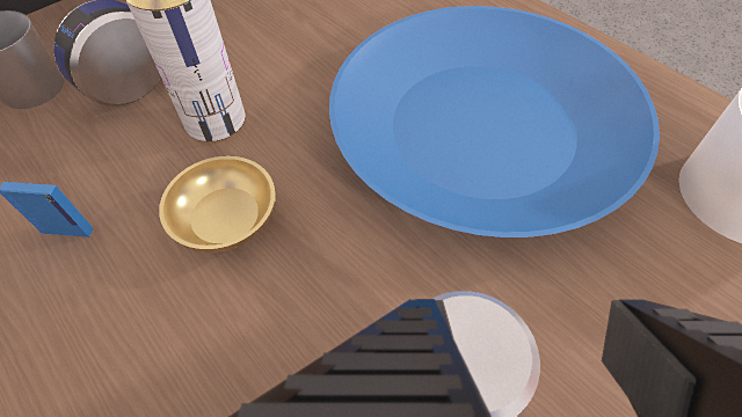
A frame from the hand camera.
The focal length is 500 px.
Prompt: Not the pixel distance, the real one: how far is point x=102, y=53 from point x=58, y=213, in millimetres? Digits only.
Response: 142

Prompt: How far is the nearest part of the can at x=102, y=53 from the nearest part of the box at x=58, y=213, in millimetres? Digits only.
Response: 108

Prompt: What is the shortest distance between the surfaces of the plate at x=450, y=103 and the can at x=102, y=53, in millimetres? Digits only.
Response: 159

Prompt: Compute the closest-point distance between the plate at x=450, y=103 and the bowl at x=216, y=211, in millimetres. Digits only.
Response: 56

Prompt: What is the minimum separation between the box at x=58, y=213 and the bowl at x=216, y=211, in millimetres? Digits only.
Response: 58

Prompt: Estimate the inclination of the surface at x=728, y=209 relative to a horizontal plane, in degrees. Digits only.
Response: 90

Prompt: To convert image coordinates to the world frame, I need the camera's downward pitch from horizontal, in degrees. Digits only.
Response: 55

